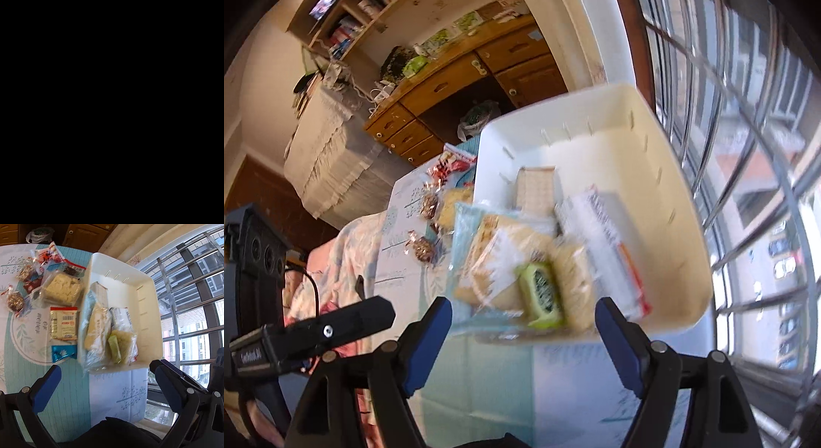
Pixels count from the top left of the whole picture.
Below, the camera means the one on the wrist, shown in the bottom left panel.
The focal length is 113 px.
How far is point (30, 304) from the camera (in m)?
0.240
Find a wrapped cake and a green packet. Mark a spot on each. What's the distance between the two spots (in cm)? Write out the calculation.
Wrapped cake: at (62, 289), depth ≈ 22.5 cm
Green packet: at (115, 349), depth ≈ 24.3 cm
Difference in the image plane ≈ 18.0 cm
Depth difference = 24.3 − 22.5 = 1.8 cm
Straight-line distance = √(difference in the image plane² + depth difference²) = √(18.0² + 1.8²) = 18.1 cm
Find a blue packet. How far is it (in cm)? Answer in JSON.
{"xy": [63, 353], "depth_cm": 23.4}
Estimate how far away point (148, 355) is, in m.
0.360
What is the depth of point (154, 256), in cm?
37.1
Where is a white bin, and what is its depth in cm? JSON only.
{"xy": [146, 287], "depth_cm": 39.1}
